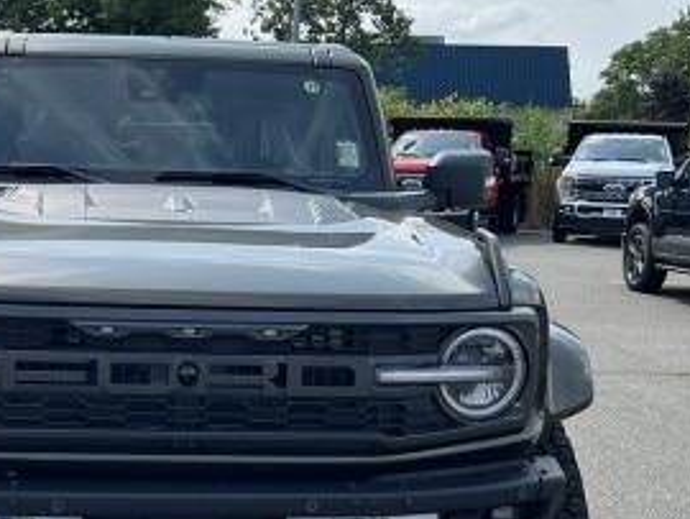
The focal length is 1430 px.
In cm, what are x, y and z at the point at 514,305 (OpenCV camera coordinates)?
(37, 10, 321)

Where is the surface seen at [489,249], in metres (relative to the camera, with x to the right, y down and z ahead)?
(0.34, -0.02, 3.49)

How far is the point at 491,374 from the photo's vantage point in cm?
313

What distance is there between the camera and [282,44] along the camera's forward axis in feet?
16.9

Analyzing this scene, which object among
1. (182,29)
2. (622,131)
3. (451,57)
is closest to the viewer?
(622,131)

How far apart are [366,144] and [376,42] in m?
31.6

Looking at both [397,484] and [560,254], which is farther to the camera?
[560,254]

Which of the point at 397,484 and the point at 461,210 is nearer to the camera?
the point at 397,484

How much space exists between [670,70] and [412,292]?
55.5 m

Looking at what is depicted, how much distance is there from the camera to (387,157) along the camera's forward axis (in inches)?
191

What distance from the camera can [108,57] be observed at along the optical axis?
15.7ft

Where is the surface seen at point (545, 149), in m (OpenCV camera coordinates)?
(4.04, -2.21, 29.77)

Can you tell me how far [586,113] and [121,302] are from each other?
5373 centimetres

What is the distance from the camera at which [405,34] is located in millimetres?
36250

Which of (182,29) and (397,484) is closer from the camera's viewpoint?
(397,484)

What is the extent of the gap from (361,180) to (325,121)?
0.87ft

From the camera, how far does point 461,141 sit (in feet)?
69.4

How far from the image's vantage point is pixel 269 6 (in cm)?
3351

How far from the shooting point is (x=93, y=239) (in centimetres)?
328

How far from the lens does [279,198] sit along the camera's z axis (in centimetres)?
427

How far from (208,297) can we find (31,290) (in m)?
0.37

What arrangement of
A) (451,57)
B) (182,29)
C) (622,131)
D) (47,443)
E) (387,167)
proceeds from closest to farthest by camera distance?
(47,443) < (387,167) < (622,131) < (182,29) < (451,57)

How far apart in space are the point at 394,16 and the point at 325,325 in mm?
33773
